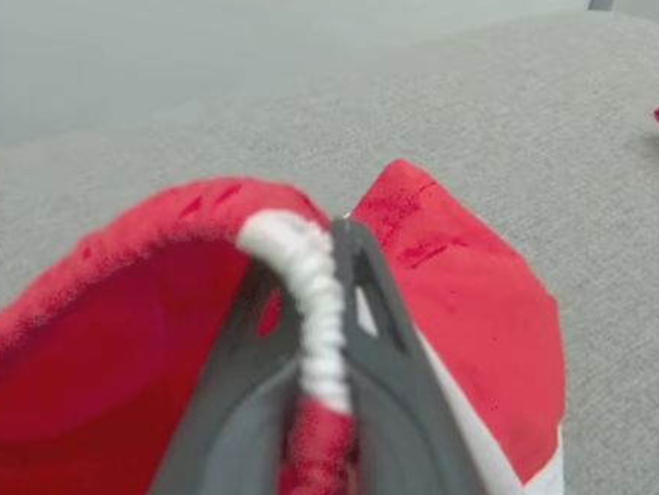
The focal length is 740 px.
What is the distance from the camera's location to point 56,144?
13.44 inches

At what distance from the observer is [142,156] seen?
0.333m

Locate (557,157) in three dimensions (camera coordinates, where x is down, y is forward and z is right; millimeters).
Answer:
(-45, 364, 113)

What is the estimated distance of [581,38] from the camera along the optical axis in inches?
19.95

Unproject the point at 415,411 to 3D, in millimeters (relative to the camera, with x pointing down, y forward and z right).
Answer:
(16, 73, 8)

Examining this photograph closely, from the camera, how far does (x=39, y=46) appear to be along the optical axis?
59.6cm

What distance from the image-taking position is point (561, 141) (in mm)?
377

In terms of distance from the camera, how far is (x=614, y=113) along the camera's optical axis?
0.411 meters

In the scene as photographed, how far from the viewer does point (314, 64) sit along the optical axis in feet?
2.635

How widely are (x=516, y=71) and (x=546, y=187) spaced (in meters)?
0.132

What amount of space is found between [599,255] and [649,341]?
0.151 feet

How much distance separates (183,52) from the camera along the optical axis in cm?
68.8

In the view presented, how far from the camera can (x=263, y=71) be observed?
0.769m

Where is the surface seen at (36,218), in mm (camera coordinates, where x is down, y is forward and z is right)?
(-12, 289, -117)

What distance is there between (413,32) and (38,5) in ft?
1.498

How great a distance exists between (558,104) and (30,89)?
0.440 metres
